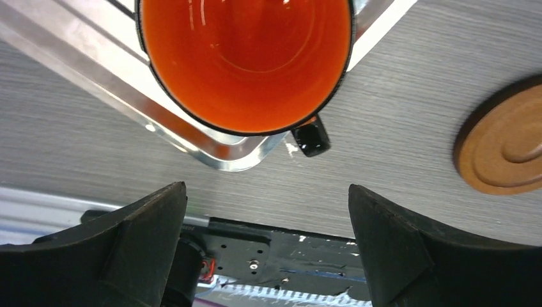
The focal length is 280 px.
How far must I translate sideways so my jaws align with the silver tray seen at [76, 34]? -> 13.3cm to the left.
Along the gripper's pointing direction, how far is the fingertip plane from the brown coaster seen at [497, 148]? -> Around 6.8cm.
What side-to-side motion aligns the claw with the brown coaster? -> 19.1cm to the right.
